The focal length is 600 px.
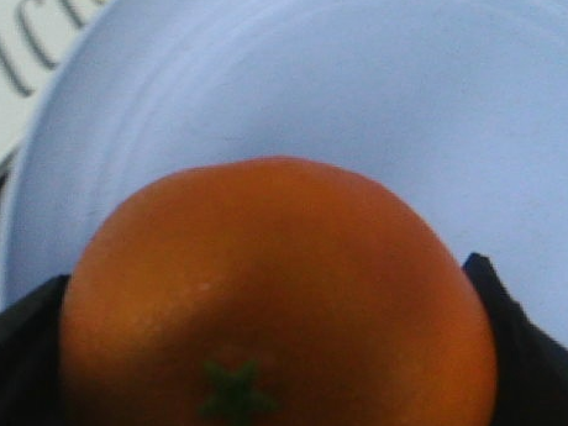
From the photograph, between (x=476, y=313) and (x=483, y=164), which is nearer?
(x=476, y=313)

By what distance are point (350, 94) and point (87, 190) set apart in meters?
0.088

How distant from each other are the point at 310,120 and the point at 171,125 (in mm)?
46

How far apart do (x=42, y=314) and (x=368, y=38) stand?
14.7 cm

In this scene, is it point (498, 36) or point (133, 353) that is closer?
point (133, 353)

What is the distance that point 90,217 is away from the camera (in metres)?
0.183

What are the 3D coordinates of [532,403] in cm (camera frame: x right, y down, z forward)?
(3.4, 2.6, 8.5)

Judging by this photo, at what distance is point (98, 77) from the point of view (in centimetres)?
17.8

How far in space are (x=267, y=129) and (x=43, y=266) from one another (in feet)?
0.259

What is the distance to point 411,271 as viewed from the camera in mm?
85

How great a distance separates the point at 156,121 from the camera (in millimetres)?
194

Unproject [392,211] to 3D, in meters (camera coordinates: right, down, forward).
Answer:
(0.016, 0.000, 0.091)

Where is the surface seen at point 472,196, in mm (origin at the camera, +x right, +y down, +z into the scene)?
(58, -5, 187)

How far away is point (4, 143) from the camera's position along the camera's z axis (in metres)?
0.195

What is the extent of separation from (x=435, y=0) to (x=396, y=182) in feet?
0.216

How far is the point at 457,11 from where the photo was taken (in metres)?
0.203

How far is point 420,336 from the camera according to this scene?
81 mm

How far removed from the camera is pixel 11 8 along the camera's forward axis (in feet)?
0.695

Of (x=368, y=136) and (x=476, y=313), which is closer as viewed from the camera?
(x=476, y=313)

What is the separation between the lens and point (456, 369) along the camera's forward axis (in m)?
0.083
